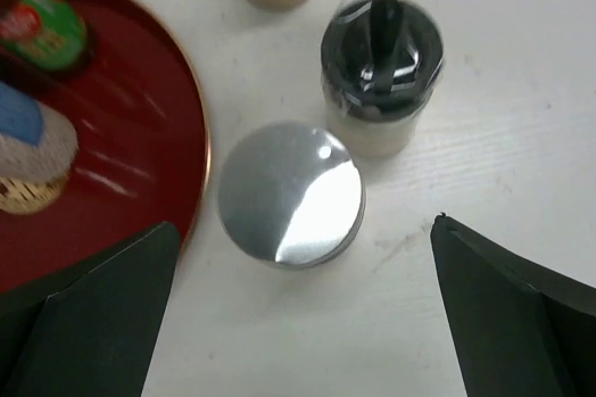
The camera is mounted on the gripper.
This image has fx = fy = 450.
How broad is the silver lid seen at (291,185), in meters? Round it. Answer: 0.06 m
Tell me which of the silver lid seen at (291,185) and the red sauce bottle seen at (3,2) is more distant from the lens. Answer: the red sauce bottle
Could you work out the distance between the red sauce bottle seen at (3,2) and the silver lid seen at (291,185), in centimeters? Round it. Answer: 23 cm
